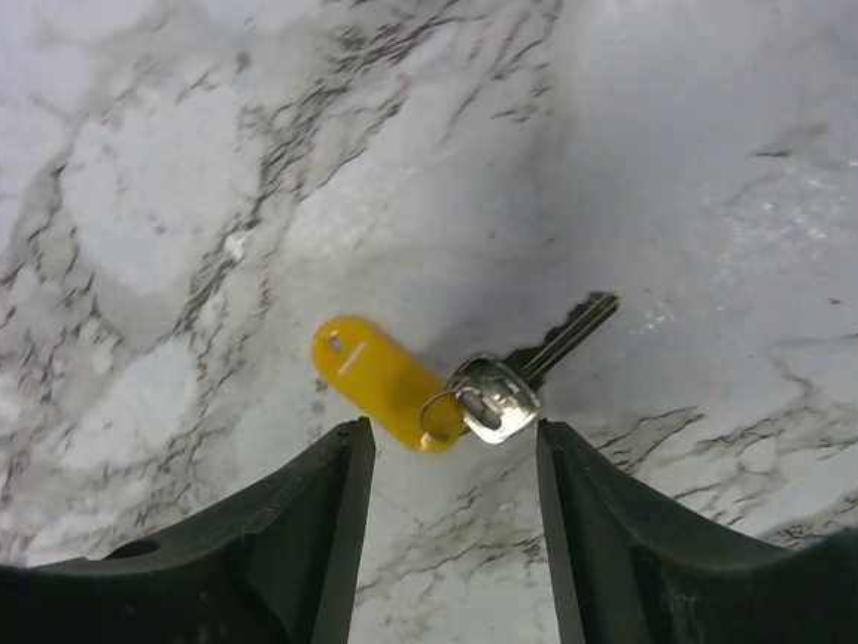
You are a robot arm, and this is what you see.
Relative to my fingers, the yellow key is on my left.
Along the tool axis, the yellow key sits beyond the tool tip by two centimetres.
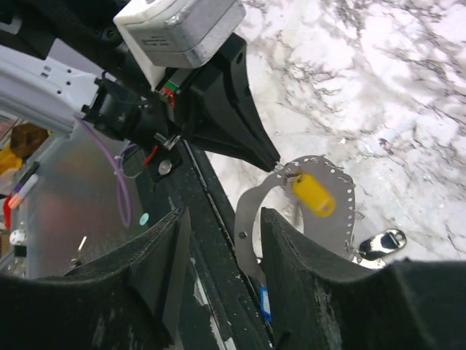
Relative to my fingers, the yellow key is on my right.
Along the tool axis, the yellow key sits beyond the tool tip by seven centimetres.
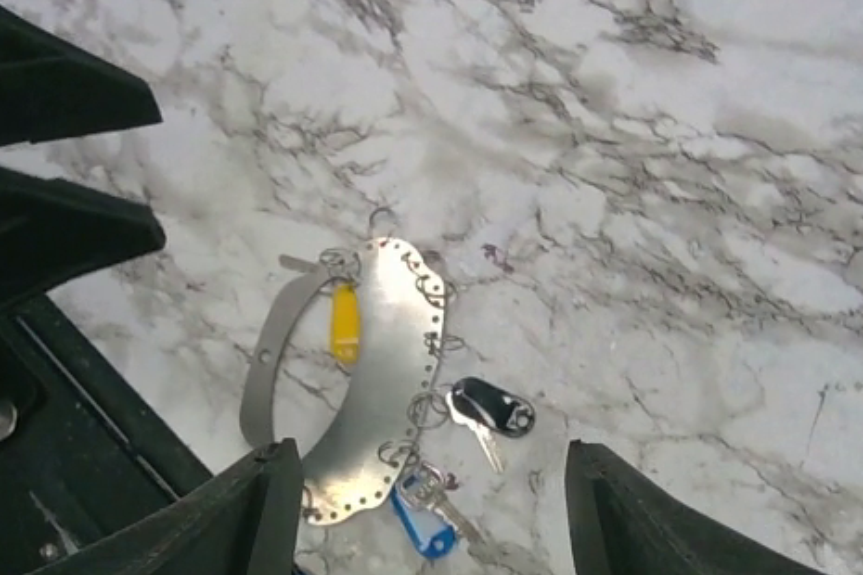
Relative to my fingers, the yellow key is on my left.
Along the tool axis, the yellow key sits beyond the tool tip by twenty-two centimetres.
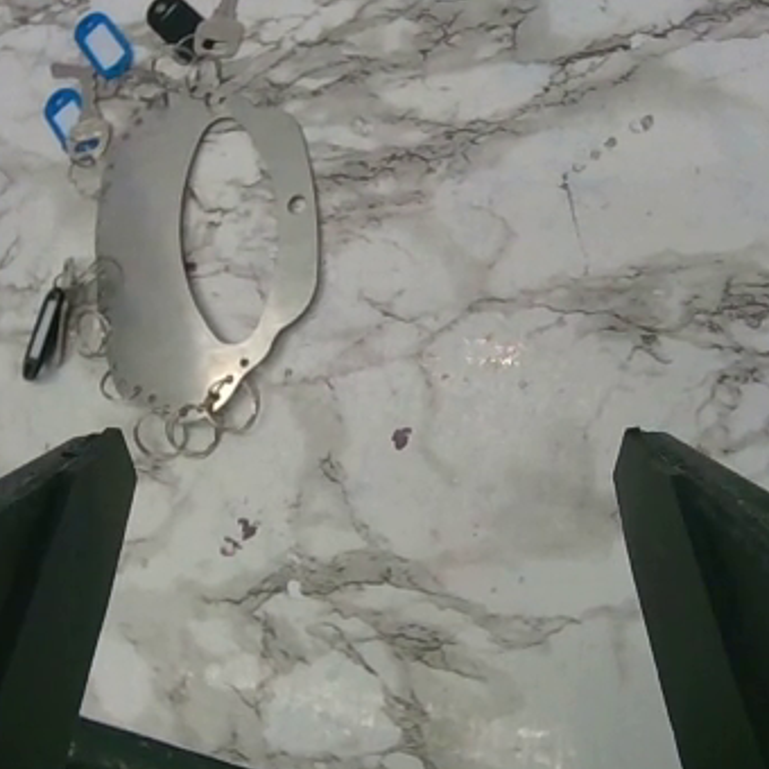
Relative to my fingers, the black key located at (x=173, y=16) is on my left.
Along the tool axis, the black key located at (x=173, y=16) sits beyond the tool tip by thirty-four centimetres.
